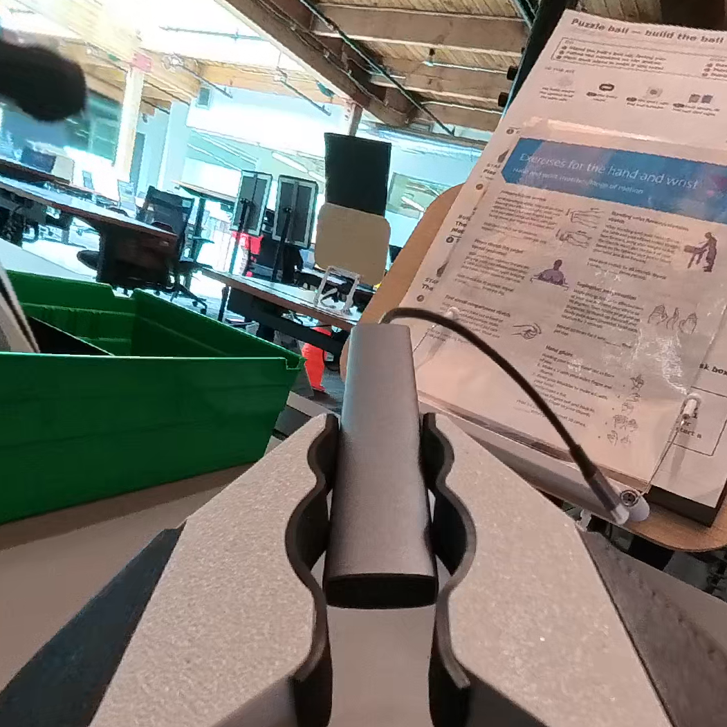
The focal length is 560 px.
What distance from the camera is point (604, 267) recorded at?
45.9 cm

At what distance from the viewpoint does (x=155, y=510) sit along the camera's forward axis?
0.368m

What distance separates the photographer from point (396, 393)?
15.6cm

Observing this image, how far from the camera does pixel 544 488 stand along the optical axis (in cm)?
39.3

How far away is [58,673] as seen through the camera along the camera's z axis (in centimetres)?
6.4

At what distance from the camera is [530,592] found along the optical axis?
7.5 centimetres

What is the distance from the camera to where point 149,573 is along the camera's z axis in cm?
8.1

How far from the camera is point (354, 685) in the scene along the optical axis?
0.250m
